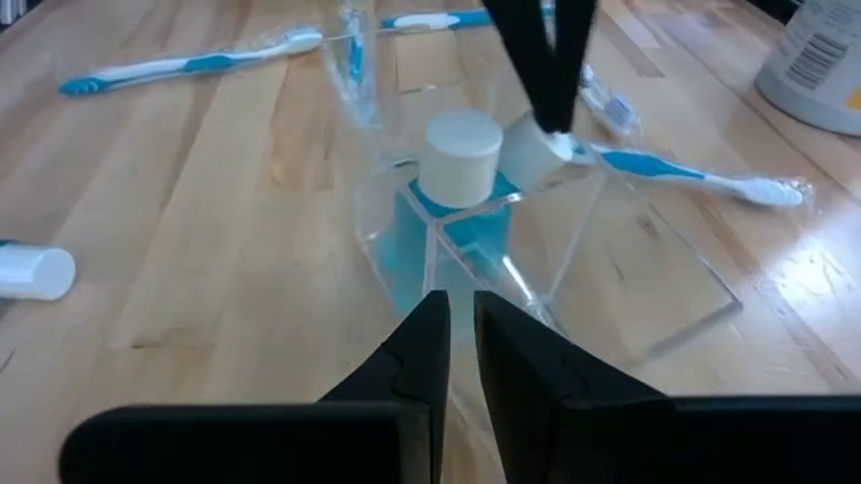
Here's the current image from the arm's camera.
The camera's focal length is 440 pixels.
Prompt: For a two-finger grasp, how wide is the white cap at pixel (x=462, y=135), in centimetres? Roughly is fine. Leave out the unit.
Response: 2

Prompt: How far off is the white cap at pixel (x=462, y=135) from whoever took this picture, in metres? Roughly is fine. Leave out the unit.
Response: 0.12

